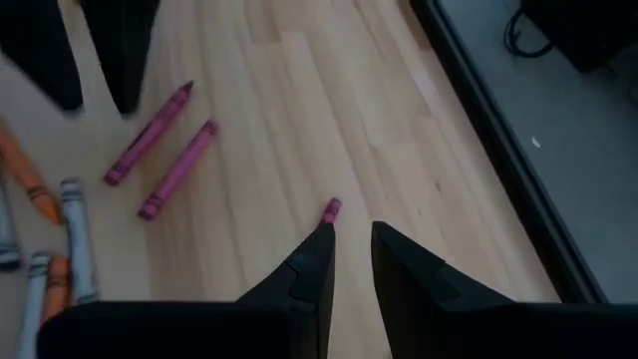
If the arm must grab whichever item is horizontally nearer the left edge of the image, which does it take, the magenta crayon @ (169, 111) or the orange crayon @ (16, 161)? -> The orange crayon.
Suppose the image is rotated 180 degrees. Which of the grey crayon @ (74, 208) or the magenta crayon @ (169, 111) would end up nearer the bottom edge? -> The magenta crayon.
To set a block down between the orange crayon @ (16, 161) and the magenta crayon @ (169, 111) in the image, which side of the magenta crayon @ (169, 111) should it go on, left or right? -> Left.
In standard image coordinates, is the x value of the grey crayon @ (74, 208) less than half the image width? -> Yes.
